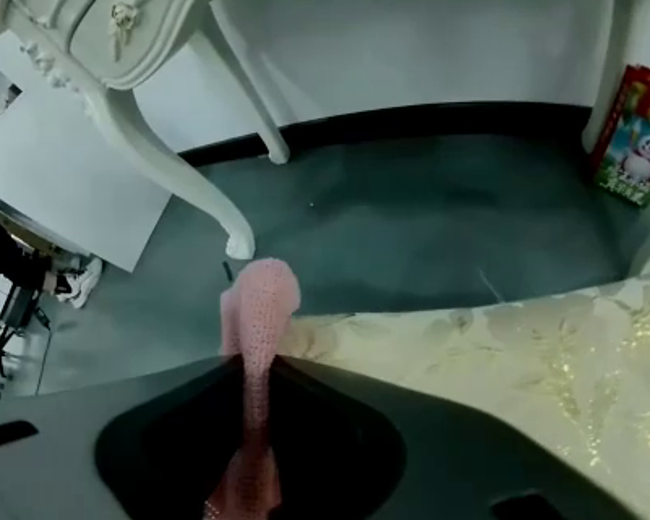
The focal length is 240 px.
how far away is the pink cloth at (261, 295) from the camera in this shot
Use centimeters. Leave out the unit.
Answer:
10
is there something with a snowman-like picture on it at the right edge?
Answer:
yes, a colorful printed item at the right edge has a white snowman-like figure on it.
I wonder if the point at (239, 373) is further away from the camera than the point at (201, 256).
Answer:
no
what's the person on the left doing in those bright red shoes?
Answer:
the shoe you can see on the left is white, not red.
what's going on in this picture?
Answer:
a gripper is holding a piece of soft fabric above a grey floor, with ornate pale furniture legs, a shiny patterned cream cloth and someone's foot off to the left.
